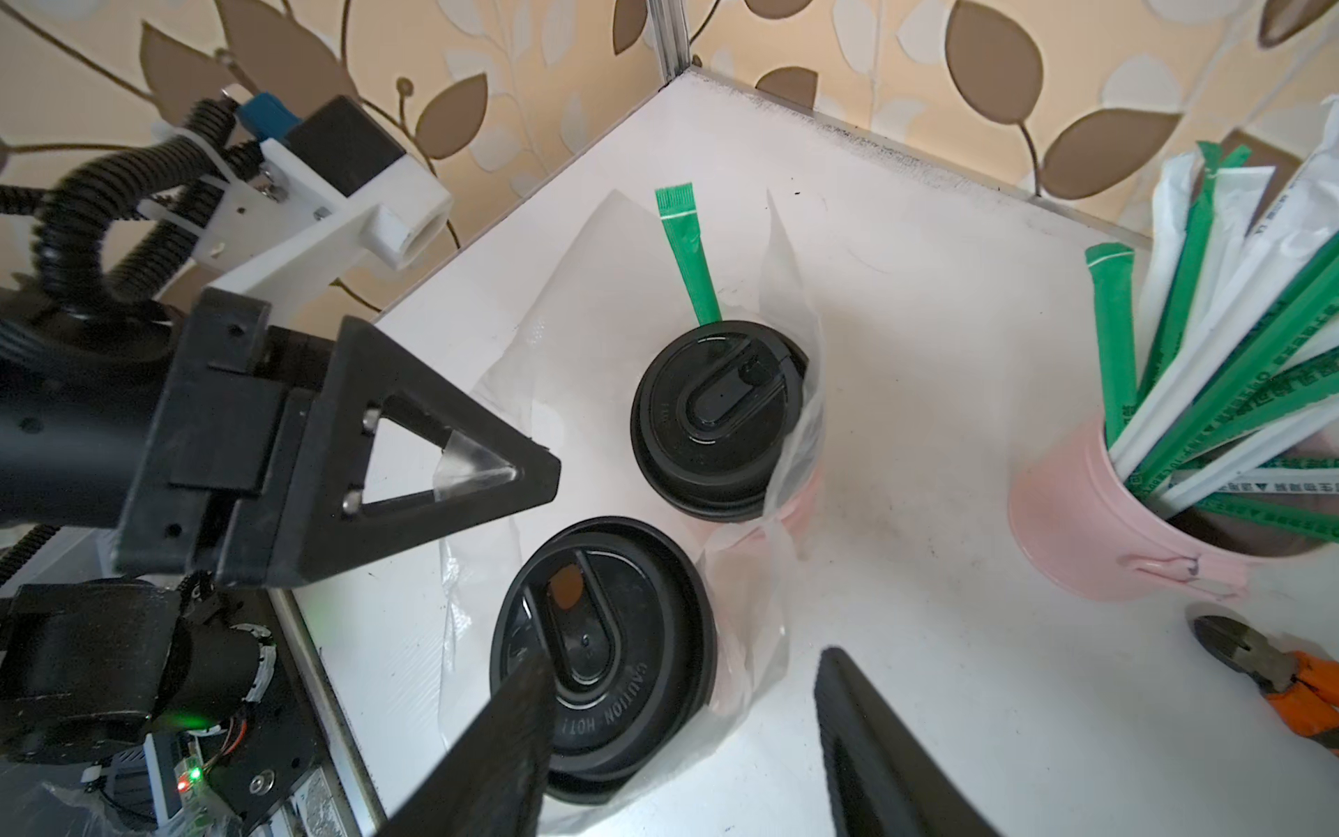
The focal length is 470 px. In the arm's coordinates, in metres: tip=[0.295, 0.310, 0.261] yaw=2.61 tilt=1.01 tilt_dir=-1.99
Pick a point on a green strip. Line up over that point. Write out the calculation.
Green strip: at (1109, 257)
Where the gripper would land: (721, 691)
Error right in the image ≈ 0.156 m
Error up in the image ≈ 0.133 m
Image right, in the arm's axes = (cos(yaw), sin(yaw)) = (cos(2.61), sin(2.61)) = (-0.862, 0.507)
Image up, in the arm's axes = (-sin(yaw), cos(yaw)) = (-0.507, -0.862)
Move = error right * image right + error up * image up = 0.156 * (-0.862, 0.507) + 0.133 * (-0.507, -0.862) = (-0.202, -0.036) m
Target = tip + move = (0.295, 0.310) + (-0.202, -0.036) = (0.093, 0.274) m
Length of the move = sqrt((-0.202)^2 + (-0.036)^2) = 0.205 m
Lined up before the move (within 0.02 m)? 0.205 >= 0.02, so no
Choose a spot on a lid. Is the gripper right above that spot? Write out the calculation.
Lid: at (607, 605)
Where the gripper would land: (721, 691)
Error right in the image ≈ -0.040 m
Error up in the image ≈ 0.025 m
Image right, in the arm's axes = (cos(yaw), sin(yaw)) = (cos(2.61), sin(2.61)) = (-0.862, 0.507)
Image up, in the arm's axes = (-sin(yaw), cos(yaw)) = (-0.507, -0.862)
Move = error right * image right + error up * image up = -0.040 * (-0.862, 0.507) + 0.025 * (-0.507, -0.862) = (0.022, -0.042) m
Target = tip + move = (0.295, 0.310) + (0.022, -0.042) = (0.317, 0.268) m
Length of the move = sqrt(0.022^2 + (-0.042)^2) = 0.047 m
Lined up (within 0.02 m)? 0.047 >= 0.02, so no
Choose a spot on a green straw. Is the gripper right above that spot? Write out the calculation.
Green straw: at (1220, 501)
Where the gripper would land: (721, 691)
Error right in the image ≈ 0.250 m
Error up in the image ≈ 0.082 m
Image right, in the arm's axes = (cos(yaw), sin(yaw)) = (cos(2.61), sin(2.61)) = (-0.862, 0.507)
Image up, in the arm's axes = (-sin(yaw), cos(yaw)) = (-0.507, -0.862)
Move = error right * image right + error up * image up = 0.250 * (-0.862, 0.507) + 0.082 * (-0.507, -0.862) = (-0.257, 0.056) m
Target = tip + move = (0.295, 0.310) + (-0.257, 0.056) = (0.038, 0.366) m
Length of the move = sqrt((-0.257)^2 + 0.056^2) = 0.263 m
Lined up (within 0.02 m)? 0.263 >= 0.02, so no
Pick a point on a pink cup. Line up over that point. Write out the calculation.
Pink cup: at (1104, 547)
Where the gripper would land: (721, 691)
Error right in the image ≈ 0.199 m
Error up in the image ≈ 0.067 m
Image right, in the arm's axes = (cos(yaw), sin(yaw)) = (cos(2.61), sin(2.61)) = (-0.862, 0.507)
Image up, in the arm's axes = (-sin(yaw), cos(yaw)) = (-0.507, -0.862)
Move = error right * image right + error up * image up = 0.199 * (-0.862, 0.507) + 0.067 * (-0.507, -0.862) = (-0.206, 0.043) m
Target = tip + move = (0.295, 0.310) + (-0.206, 0.043) = (0.089, 0.353) m
Length of the move = sqrt((-0.206)^2 + 0.043^2) = 0.210 m
Lined up before the move (within 0.02 m)? 0.210 >= 0.02, so no
